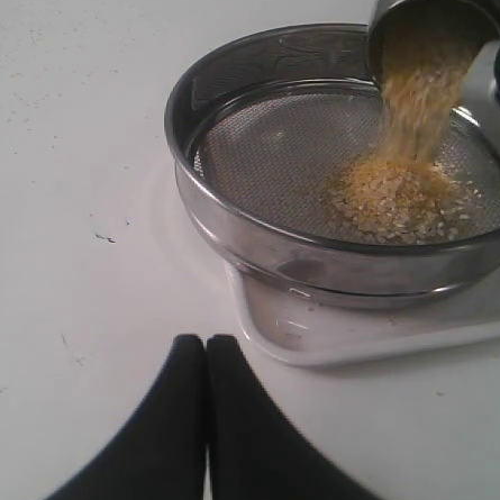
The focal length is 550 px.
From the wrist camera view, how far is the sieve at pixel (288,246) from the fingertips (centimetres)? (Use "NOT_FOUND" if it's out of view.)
Approximately 13.6 cm.

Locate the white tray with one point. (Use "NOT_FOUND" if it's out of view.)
(400,330)

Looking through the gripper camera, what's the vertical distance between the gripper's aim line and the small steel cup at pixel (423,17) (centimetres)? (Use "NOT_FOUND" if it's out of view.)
Up 7.2 cm.

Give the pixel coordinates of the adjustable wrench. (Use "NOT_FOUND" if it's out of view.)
NOT_FOUND

